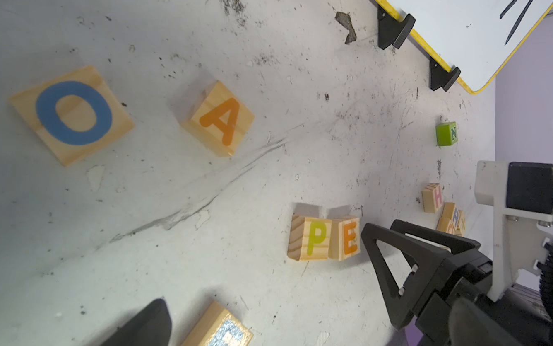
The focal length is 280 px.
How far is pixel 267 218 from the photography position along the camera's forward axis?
0.201 metres

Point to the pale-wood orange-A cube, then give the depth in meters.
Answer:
(219, 118), 0.162 meters

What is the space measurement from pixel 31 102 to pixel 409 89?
0.346m

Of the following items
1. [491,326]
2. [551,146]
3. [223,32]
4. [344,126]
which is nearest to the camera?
[491,326]

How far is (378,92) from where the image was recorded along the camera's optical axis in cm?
28.7

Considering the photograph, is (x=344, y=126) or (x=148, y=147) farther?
(x=344, y=126)

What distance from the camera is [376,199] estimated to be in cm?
28.7

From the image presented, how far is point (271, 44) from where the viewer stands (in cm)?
20.1

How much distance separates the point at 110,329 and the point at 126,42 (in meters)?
0.130

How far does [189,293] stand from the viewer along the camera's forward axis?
17.0cm

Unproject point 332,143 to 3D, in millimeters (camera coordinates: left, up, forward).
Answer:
(-51, 25, 242)

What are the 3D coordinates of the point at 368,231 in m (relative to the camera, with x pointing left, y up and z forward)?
(-0.086, -0.051, 0.254)

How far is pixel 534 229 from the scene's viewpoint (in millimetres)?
173

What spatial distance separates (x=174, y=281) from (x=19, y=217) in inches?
2.83

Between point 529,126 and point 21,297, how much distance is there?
0.888 m

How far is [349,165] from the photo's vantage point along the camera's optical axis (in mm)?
258

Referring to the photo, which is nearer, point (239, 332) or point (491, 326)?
point (491, 326)

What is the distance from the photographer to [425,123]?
0.363m
